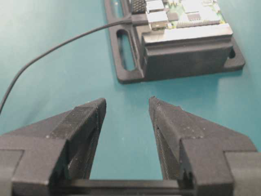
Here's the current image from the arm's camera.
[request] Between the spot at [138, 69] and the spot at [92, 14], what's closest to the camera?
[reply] spot at [138, 69]
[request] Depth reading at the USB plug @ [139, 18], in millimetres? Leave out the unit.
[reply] 280
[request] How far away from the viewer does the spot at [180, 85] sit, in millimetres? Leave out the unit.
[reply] 298
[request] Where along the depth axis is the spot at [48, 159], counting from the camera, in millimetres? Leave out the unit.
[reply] 72
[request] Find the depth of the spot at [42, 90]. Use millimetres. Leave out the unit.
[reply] 308
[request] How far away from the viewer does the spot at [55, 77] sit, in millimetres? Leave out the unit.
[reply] 318
